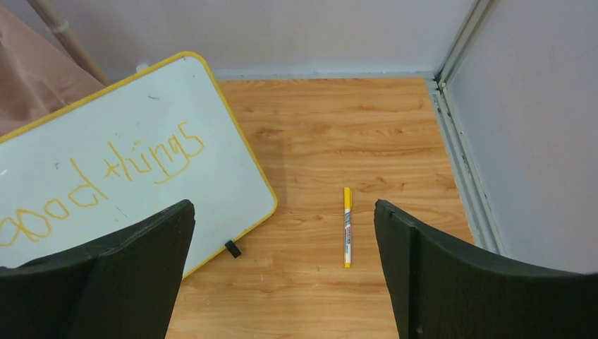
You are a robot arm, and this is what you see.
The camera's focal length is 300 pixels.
**Question:** Estimate depth: point <108, 298>. Report lengths in mm.
**Answer:** Somewhere near 82 mm.

**Question:** Point <349, 63> nearer to the lens than the marker at <347, 226>? Write 1 for yes and 0 for no.
**Answer:** 0

**Question:** point <555, 198> or point <145, 57> nearer to camera
**Answer:** Going with point <555, 198>.

**Question:** Quick one: depth of point <332, 280>? Report lengths in mm.
**Answer:** Roughly 479 mm.

**Question:** Tell me the distance from the viewpoint to point <440, 197>. Report lengths in mm.
**Answer:** Maybe 548 mm.

**Question:** distance camera point <316, 222>
Report lengths in mm.
**Answer:** About 526 mm.

**Question:** how far between point <108, 298> and the marker at <347, 226>
Report lengths in mm.
**Answer:** 459 mm

**Question:** How far is point <145, 57> located from point <332, 280>? Report lengths in mm.
**Answer:** It comes to 603 mm.

